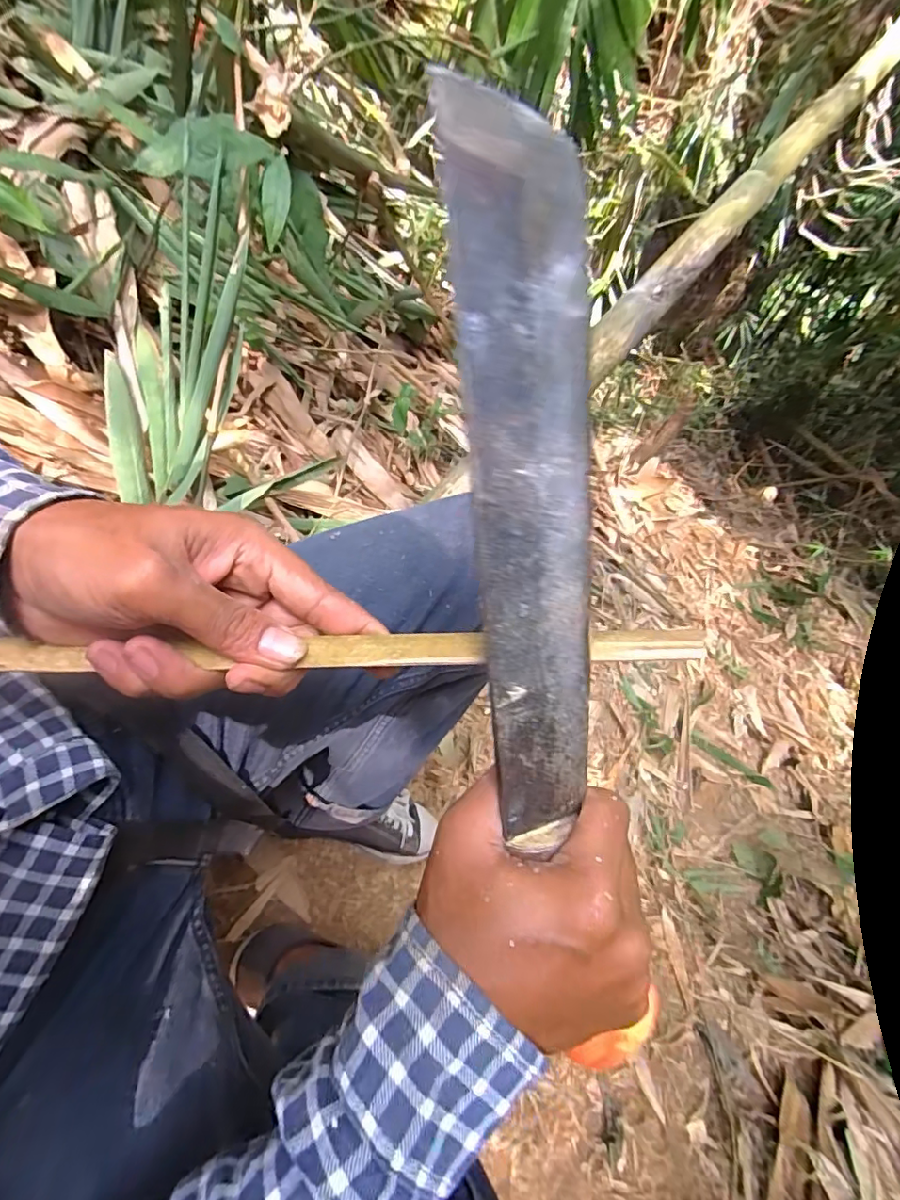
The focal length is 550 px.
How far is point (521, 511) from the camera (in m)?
0.200
